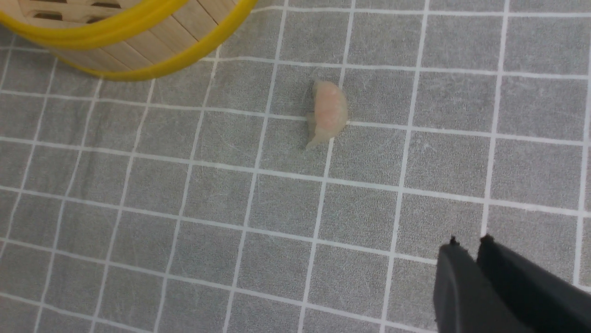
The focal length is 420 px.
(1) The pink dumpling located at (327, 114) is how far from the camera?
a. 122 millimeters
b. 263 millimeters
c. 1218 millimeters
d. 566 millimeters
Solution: b
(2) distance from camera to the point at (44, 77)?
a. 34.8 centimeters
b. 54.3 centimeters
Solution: a
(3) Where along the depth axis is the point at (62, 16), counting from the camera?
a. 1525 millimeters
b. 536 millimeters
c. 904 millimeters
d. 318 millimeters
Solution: d
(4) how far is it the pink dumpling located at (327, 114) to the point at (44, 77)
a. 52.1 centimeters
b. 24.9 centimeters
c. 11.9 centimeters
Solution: b
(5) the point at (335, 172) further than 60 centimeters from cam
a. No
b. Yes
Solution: a
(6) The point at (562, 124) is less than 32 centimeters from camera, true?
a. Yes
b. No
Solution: a
